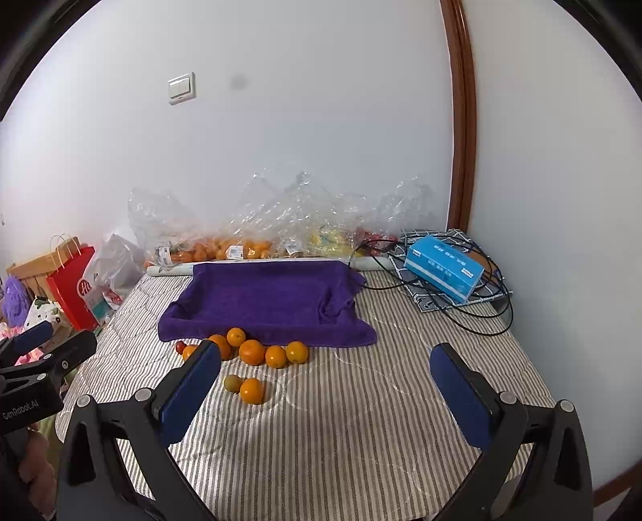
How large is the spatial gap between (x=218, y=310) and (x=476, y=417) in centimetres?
48.4

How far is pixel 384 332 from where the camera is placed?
40.9 cm

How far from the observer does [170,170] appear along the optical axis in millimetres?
585

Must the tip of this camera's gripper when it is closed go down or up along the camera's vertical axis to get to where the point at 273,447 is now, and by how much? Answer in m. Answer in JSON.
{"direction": "down", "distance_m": 0.180}

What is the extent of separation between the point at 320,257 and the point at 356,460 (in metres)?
0.435

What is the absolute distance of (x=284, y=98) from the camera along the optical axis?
519 mm

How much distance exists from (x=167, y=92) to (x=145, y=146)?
180 mm

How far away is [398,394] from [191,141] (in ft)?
2.510

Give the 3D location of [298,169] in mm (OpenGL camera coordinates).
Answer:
(-75, 278, -625)

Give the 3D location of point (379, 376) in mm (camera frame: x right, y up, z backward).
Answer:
(79, -153, -335)

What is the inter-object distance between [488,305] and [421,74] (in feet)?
2.064

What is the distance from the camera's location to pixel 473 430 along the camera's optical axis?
62mm

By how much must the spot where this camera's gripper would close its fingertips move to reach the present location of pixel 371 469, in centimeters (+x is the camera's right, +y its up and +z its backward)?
(5.2, -19.2, -8.7)

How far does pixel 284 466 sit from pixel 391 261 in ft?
1.496

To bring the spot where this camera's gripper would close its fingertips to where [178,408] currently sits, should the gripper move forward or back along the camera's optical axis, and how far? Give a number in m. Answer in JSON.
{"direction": "back", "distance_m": 0.063}

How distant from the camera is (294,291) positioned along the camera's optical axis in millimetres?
515

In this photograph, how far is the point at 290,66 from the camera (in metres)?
0.471

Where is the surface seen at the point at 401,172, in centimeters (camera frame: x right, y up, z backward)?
(21.5, 28.5, -64.0)

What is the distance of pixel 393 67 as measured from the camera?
47.6 cm

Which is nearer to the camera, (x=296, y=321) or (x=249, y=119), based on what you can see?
(x=296, y=321)

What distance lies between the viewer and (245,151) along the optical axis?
0.586 meters

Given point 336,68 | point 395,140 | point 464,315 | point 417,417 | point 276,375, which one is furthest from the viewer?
point 395,140

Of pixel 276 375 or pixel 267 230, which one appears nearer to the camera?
pixel 276 375

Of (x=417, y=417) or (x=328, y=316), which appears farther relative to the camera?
(x=328, y=316)

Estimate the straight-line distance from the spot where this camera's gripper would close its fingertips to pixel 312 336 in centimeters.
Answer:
26.4

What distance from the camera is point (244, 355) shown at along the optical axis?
0.348 m

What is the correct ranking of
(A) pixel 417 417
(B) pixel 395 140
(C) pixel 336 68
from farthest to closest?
(B) pixel 395 140, (C) pixel 336 68, (A) pixel 417 417
